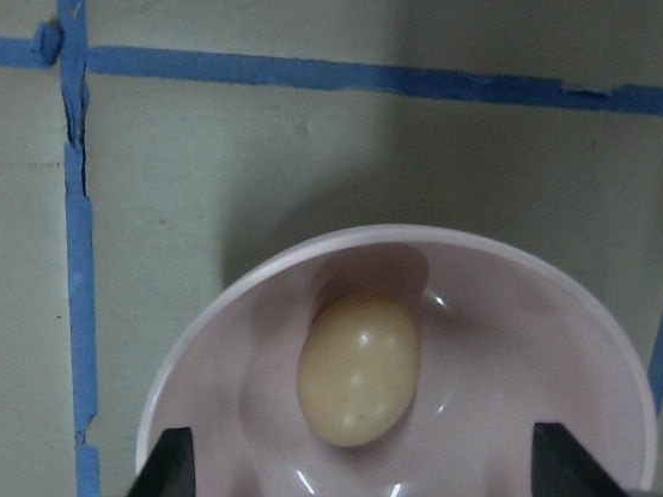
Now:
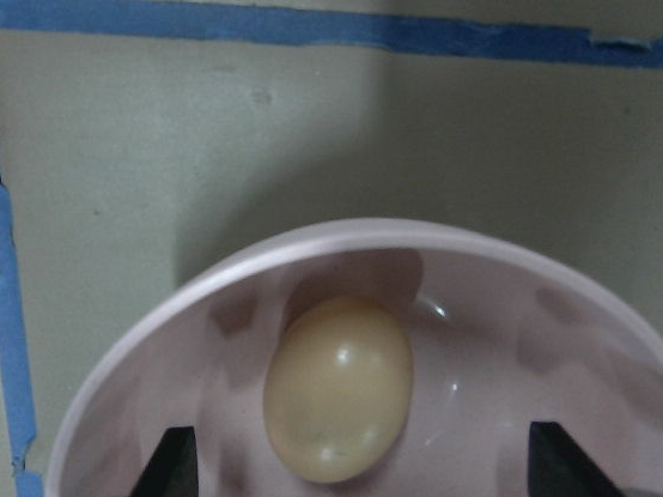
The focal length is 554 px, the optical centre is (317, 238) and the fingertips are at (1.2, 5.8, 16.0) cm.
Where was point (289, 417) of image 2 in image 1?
[317, 391]
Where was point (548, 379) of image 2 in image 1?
[533, 364]
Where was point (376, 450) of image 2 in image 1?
[389, 420]
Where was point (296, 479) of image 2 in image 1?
[323, 444]
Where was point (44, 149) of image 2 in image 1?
[123, 168]
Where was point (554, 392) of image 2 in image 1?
[538, 375]
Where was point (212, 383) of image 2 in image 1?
[254, 364]
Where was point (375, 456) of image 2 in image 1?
[388, 425]
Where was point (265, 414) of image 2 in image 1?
[296, 390]
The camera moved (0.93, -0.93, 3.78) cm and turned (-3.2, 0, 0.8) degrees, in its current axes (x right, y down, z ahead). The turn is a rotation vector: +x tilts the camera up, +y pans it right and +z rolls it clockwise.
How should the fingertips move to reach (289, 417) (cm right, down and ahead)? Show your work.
Match in image 1: (317, 391)
Lens distortion: small
Corrected for the turn = (317, 391) rotated by (3.2, 0, -0.8) degrees = (319, 358)
Disparity in y = 358 - 417 = -59 px
Pixels from centre = 358 - 238 = 120 px
Depth = (focal length * move down - pixels from centre * move ahead) / disparity = (554 * (-0.93) - 120 * 3.78) / (-59) = (-515.22 - 453.6) / (-59) = -968.82 / (-59) = 16.4 cm
Right of the camera = (x - centre x) * depth / focal length = (289 - 317) * 16.4 / 554 = -0.8 cm
Down from the camera = (y - centre y) * depth / focal length = (417 - 238) * 16.4 / 554 = 5.3 cm
Offset = (right, down, depth) - fingertips = (-0.8, 5.3, 16.4) - (1.2, 5.8, 16.0) = (-2.0, -0.5, 0.4) cm
Between the fingers? maybe
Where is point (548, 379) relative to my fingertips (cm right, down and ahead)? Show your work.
Match in image 1: (533, 364)
Lens distortion: small
Corrected for the turn = (533, 364) rotated by (3.2, 0, -0.8) degrees = (532, 329)
Disparity in y = 329 - 379 = -50 px
Pixels from centre = 329 - 238 = 91 px
Depth = (focal length * move down - pixels from centre * move ahead) / disparity = (554 * (-0.93) - 91 * 3.78) / (-50) = (-515.22 - 343.98) / (-50) = -859.2 / (-50) = 17.2 cm
Right of the camera = (x - centre x) * depth / focal length = (548 - 317) * 17.2 / 554 = 7.2 cm
Down from the camera = (y - centre y) * depth / focal length = (379 - 238) * 17.2 / 554 = 4.4 cm
Offset = (right, down, depth) - fingertips = (7.2, 4.4, 17.2) - (1.2, 5.8, 16.0) = (6.0, -1.4, 1.2) cm
Between the fingers? no
